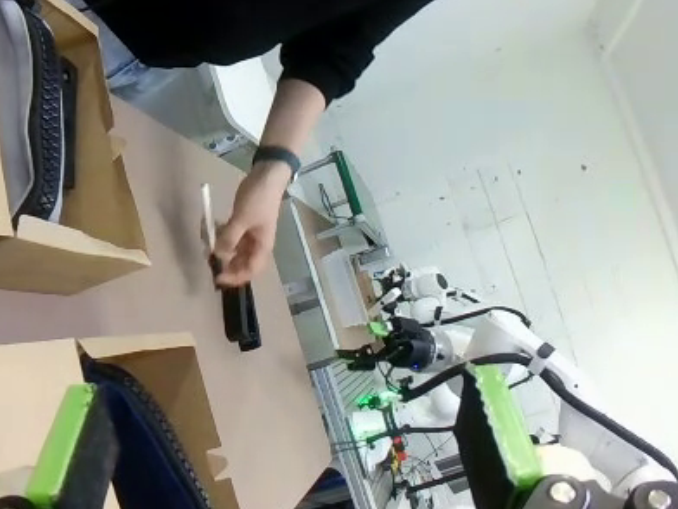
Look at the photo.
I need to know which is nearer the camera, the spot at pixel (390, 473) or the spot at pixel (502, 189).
The spot at pixel (390, 473).
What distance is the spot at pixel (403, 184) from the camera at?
3.43 meters.
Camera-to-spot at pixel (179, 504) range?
0.38 meters.
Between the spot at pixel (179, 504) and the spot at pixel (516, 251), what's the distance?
3.10 meters.
